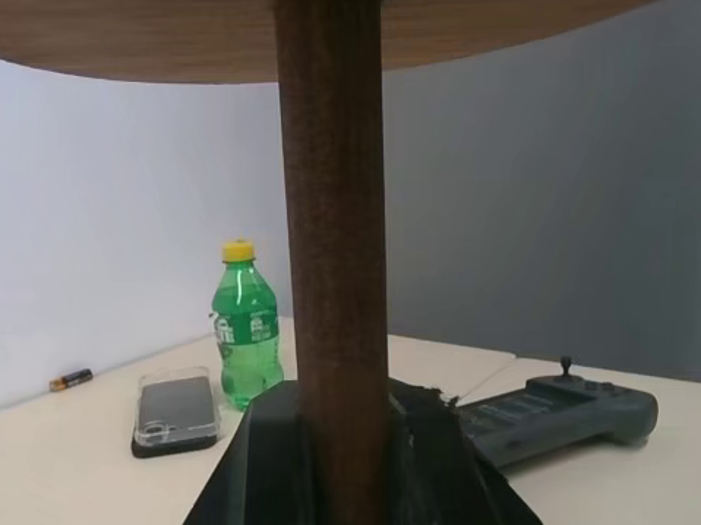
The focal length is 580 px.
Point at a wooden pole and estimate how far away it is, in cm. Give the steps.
Position in the image: (327, 29)
Edges: (297, 344), (385, 342)
Span in the image = √((385 - 297)² + (344 - 342)²) = 88 px
True span ≈ 1.1 cm
Depth = focal length × true span / span in the image = 580 × 1.1 / 88 = 7.2 cm
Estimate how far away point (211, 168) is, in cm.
81.7
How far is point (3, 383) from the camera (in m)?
0.652
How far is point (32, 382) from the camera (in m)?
0.676
